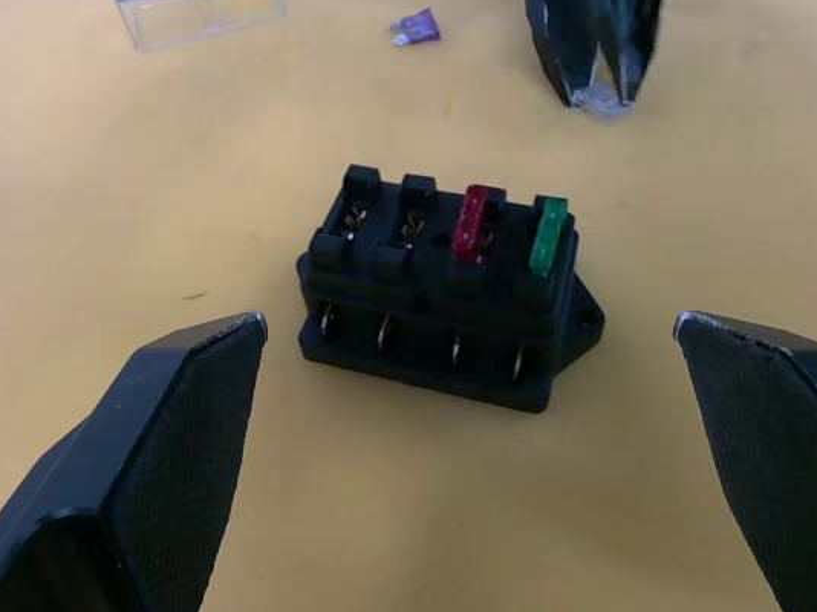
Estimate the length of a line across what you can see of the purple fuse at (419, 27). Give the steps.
Real span ~ 1.9 cm
Opposite edges: (392, 34), (437, 23)
Span in pixels = sqrt((437 - 392)**2 + (34 - 23)**2) = 46 px
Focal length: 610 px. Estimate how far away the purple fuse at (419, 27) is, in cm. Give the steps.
Distance = focal length * real span / span in pixels = 610 * 1.9 / 46 = 25.2 cm
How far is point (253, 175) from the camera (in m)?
0.206
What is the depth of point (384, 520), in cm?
13.5
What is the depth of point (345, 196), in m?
0.154
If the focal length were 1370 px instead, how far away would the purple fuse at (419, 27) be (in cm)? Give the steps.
Distance = focal length * real span / span in pixels = 1370 * 1.9 / 46 = 56.6 cm
